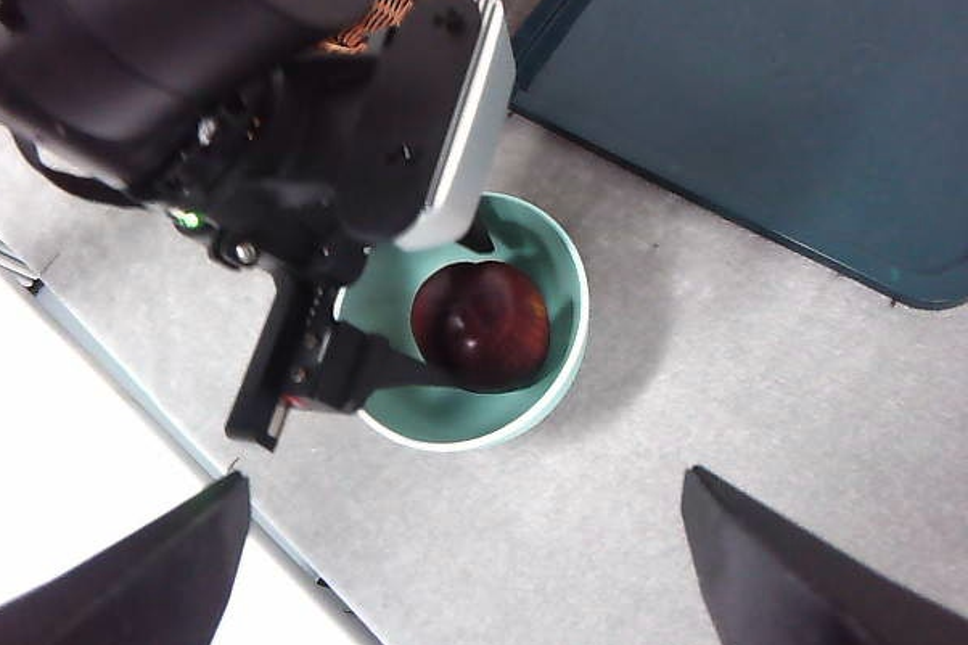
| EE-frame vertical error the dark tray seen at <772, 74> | up by 2.1 in |
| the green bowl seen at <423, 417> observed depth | 12.9 in |
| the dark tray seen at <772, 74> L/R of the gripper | right |
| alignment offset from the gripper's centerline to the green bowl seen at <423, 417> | left by 0.8 in, then down by 3.5 in |
